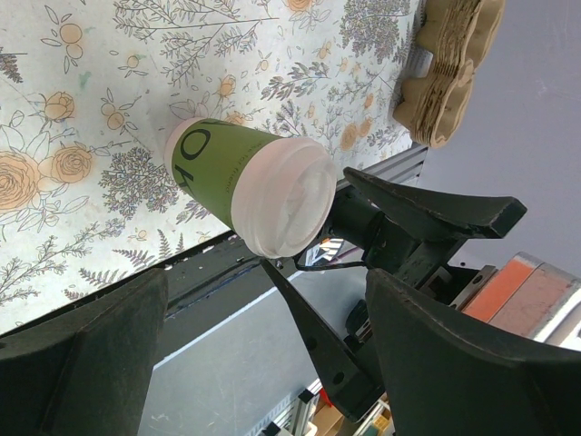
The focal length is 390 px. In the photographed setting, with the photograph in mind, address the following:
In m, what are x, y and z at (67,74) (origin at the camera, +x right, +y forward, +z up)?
(-0.138, 0.235, 0.089)

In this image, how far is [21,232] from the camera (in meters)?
0.25

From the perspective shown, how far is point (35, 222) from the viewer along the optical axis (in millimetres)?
256

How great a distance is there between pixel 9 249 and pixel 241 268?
256 mm

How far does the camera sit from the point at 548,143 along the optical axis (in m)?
0.67

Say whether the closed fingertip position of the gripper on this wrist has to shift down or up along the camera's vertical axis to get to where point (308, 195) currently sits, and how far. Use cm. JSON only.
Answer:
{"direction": "up", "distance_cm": 3.6}

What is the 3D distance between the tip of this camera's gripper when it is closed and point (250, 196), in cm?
10.4

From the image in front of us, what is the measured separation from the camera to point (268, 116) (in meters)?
0.39

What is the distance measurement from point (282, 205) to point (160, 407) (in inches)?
13.65

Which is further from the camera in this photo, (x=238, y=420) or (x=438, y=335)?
(x=238, y=420)

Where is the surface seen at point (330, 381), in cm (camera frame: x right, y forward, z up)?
(2.0, 19.6, -8.2)

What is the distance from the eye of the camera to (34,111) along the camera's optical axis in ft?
0.75

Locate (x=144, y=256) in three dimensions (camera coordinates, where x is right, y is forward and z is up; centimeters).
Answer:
(-13.1, 34.5, -3.5)

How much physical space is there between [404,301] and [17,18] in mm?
242

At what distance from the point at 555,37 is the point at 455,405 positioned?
2.371 feet

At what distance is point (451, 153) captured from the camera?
775 millimetres

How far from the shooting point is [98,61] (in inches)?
9.66

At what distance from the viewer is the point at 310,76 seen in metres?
0.42

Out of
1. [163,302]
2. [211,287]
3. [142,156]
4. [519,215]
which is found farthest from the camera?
[211,287]

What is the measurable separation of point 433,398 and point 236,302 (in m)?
0.41

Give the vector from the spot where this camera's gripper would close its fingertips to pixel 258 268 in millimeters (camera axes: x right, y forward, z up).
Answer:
(-33, 342, -43)

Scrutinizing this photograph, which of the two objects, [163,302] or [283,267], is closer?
[163,302]

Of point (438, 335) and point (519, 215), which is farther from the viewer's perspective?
point (519, 215)

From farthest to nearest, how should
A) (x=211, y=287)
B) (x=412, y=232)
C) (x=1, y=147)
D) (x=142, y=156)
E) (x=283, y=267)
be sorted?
(x=283, y=267) > (x=211, y=287) > (x=142, y=156) > (x=412, y=232) > (x=1, y=147)

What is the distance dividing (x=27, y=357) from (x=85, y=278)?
0.896 ft

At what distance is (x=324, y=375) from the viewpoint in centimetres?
20.1

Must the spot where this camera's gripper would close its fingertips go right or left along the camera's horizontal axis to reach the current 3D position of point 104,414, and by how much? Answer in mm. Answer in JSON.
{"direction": "left", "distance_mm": 35}
